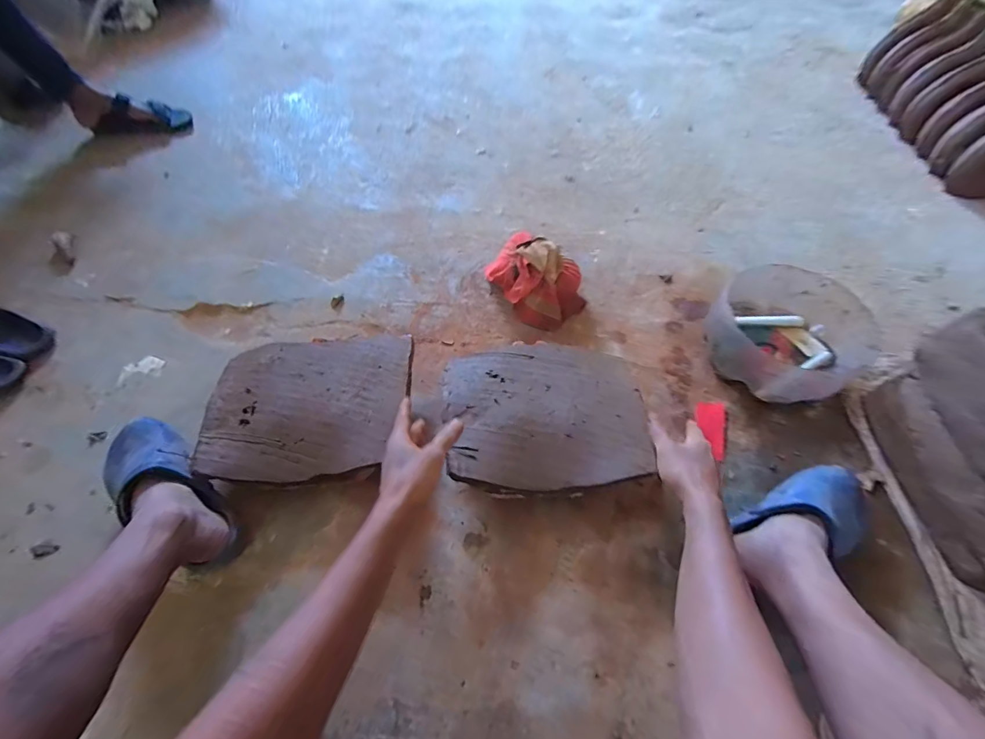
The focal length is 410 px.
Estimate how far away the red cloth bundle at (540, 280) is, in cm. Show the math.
Opposite edges: (512, 235), (576, 314)
True size ≈ 20.5 cm
Size in the image = √((576 - 512)² + (314 - 235)²) = 102 px
Distance from the camera = focal length · true size / size in the image = 410 · 20.5 / 102 = 82.4 cm
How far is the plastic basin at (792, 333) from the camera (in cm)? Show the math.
Opposite edges: (704, 333), (880, 333)
True size ≈ 31.8 cm
Size in the image = 880 - 704 = 176 px
Distance from the camera = focal length · true size / size in the image = 410 · 31.8 / 176 = 74.1 cm
